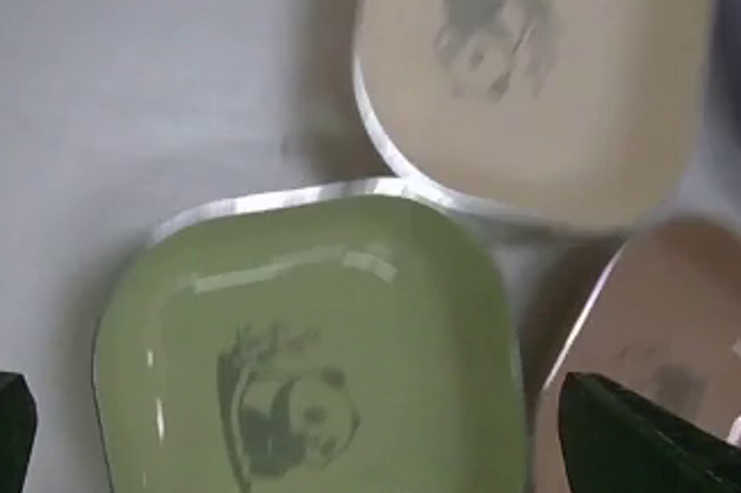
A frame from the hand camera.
**Point to the green plate.**
column 311, row 418

